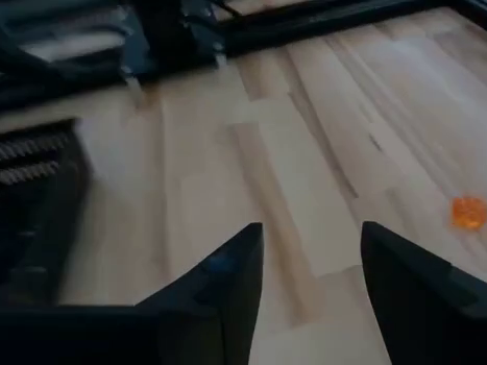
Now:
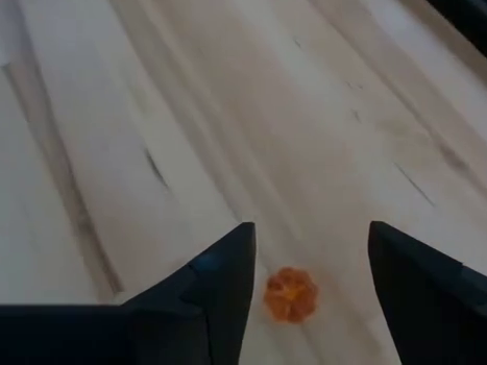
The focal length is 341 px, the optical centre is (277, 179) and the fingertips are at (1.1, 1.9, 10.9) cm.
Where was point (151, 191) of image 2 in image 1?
[375, 155]
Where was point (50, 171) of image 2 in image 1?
[316, 141]
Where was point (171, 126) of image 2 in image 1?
[385, 127]
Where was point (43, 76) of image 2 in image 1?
[310, 99]
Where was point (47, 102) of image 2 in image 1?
[313, 111]
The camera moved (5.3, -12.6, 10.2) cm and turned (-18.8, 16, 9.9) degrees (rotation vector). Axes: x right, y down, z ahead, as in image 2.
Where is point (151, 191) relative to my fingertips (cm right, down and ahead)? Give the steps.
Match in image 1: (375, 155)
Lens distortion: small
Without the rotation = (375, 155) rotated by (18.8, -16, -9.9) degrees = (265, 29)
Disparity in y = 29 - 191 = -162 px
Pixels from centre = 29 - 179 = -150 px
Depth = (focal length * move down - pixels from centre * move ahead) / disparity = (341 * (-12.6) - (-150) * 10.2) / (-162) = (-4296.6 - (-1530)) / (-162) = -2766.6 / (-162) = 17.1 cm
Right of the camera = (x - centre x) * depth / focal length = (151 - 277) * 17.1 / 341 = -6.3 cm
Down from the camera = (y - centre y) * depth / focal length = (191 - 179) * 17.1 / 341 = 0.6 cm
Offset = (right, down, depth) - fingertips = (-6.3, 0.6, 17.1) - (1.1, 1.9, 10.9) = (-7.4, -1.3, 6.2) cm
Between the fingers? no
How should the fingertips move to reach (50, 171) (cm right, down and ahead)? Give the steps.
Match in image 1: (316, 141)
Lens distortion: small
Without the rotation = (316, 141) rotated by (18.8, -16, -9.9) degrees = (200, 19)
Disparity in y = 19 - 171 = -152 px
Pixels from centre = 19 - 179 = -160 px
Depth = (focal length * move down - pixels from centre * move ahead) / disparity = (341 * (-12.6) - (-160) * 10.2) / (-152) = (-4296.6 - (-1632)) / (-152) = -2664.6 / (-152) = 17.5 cm
Right of the camera ≈ -11.8 cm
Down from the camera ≈ -0.4 cm
Offset = (right, down, depth) - fingertips = (-11.8, -0.4, 17.5) - (1.1, 1.9, 10.9) = (-12.9, -2.3, 6.6) cm
Between the fingers? no
